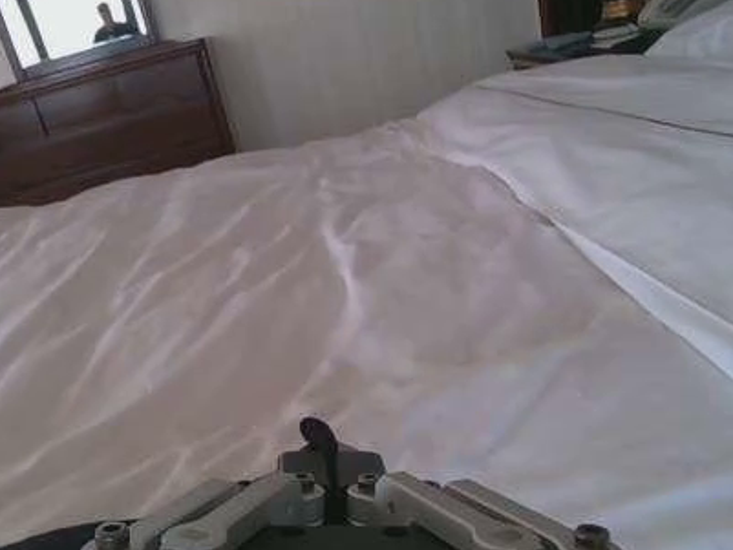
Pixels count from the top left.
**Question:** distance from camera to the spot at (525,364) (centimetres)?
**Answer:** 53 cm

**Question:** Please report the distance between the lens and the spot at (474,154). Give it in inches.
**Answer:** 42 in

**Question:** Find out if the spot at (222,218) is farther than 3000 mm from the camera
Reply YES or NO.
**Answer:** NO

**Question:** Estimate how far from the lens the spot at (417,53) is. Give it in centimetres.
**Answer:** 349 cm

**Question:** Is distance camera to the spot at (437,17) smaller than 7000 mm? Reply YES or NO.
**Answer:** YES

